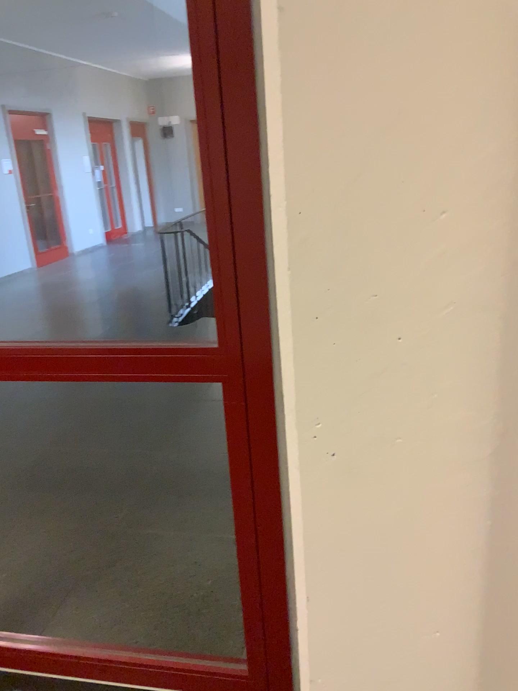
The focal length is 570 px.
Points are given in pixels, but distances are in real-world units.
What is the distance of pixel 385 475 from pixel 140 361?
0.84 m

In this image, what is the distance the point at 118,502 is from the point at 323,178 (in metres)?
2.43

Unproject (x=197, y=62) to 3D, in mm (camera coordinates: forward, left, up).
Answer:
(1166, 124, 560)

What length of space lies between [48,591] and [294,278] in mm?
2029

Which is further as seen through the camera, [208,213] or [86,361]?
[86,361]

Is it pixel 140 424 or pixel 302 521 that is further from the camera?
pixel 140 424

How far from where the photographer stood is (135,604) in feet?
6.83

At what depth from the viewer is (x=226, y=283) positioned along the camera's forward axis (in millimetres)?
1299

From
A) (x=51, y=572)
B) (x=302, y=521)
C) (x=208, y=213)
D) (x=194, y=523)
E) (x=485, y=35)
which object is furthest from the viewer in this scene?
(x=194, y=523)

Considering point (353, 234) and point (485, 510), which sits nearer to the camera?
point (353, 234)

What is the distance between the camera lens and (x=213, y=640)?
189cm

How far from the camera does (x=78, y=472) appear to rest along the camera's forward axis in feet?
9.86

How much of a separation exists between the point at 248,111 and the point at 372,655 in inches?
38.9

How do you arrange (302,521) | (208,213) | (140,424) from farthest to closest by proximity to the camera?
(140,424) > (208,213) > (302,521)

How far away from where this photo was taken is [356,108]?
0.57m

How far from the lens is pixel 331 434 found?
69 cm

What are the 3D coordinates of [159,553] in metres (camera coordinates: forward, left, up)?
(2.34, 0.40, -0.88)

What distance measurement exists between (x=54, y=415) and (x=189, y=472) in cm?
122

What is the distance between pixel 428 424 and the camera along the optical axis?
0.66m

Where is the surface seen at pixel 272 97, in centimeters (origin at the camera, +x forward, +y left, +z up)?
(60, -2, 25)

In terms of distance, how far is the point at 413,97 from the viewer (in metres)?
0.56

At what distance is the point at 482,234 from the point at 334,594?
494 millimetres

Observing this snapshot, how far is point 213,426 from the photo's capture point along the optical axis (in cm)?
346
